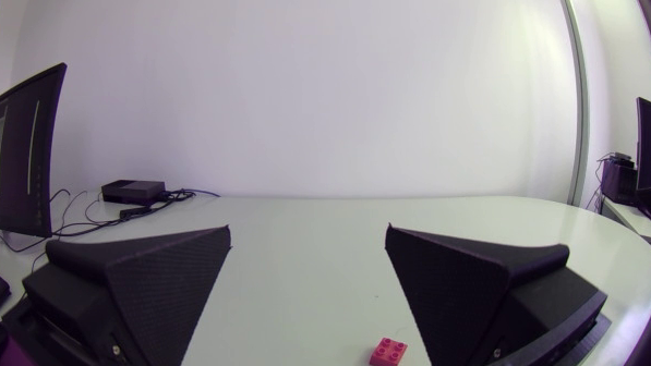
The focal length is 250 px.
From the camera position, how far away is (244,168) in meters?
0.780

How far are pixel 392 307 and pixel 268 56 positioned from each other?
0.738 metres

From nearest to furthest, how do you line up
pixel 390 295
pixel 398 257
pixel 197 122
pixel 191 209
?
pixel 398 257
pixel 390 295
pixel 191 209
pixel 197 122

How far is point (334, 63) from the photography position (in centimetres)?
70.8

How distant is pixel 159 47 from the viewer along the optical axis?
25.29 inches

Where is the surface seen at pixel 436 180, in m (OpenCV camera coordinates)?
(0.399, -0.005, 0.825)

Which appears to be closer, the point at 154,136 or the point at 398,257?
the point at 398,257

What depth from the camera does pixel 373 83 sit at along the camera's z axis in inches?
28.75

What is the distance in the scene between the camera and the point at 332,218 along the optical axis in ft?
2.131

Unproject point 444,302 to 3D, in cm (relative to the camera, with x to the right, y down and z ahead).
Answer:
(3.9, 3.9, 6.7)

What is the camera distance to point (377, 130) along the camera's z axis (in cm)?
77.0

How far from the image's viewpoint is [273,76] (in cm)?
70.8

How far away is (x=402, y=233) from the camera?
9.7cm

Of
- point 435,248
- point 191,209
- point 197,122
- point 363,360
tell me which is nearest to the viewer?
point 435,248

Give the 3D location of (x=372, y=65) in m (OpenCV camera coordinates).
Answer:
(0.155, -0.368, 0.715)

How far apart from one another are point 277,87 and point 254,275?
0.561m

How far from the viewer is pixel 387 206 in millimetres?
751

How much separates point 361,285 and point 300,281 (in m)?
0.098

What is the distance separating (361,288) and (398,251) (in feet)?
0.991

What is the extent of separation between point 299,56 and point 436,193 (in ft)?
2.178

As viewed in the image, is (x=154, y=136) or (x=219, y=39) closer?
(x=219, y=39)

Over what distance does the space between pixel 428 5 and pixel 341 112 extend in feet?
1.720

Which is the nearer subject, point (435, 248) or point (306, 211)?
point (435, 248)
